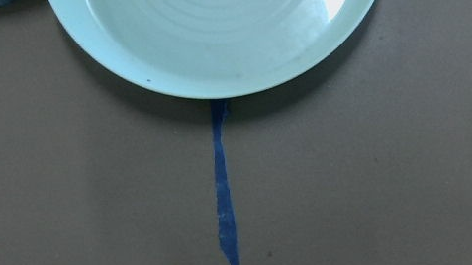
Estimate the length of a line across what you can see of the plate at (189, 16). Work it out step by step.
Real size ≈ 15.7 cm
Opposite edges: (58, 17), (362, 17)
Size in pixels = 362 − 58 = 304 px
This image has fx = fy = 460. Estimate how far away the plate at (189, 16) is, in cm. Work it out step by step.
Distance = focal length × real size / size in pixels = 460 × 15.7 / 304 = 23.8 cm
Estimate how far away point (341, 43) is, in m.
0.234
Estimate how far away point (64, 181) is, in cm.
24.4
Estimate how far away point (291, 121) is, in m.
0.244
